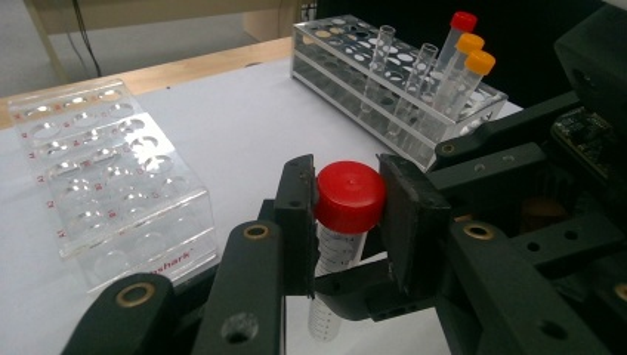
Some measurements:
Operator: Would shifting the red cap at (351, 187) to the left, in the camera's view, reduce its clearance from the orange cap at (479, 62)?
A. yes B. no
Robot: B
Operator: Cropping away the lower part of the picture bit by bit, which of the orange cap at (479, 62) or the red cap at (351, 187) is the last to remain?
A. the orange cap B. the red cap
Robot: A
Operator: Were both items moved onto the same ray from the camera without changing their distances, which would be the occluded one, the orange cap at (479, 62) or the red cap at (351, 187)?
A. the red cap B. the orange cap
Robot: B
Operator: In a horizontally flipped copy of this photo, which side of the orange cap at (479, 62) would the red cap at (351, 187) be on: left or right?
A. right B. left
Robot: A
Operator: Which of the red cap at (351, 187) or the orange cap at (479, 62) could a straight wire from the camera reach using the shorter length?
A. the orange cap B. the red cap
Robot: B
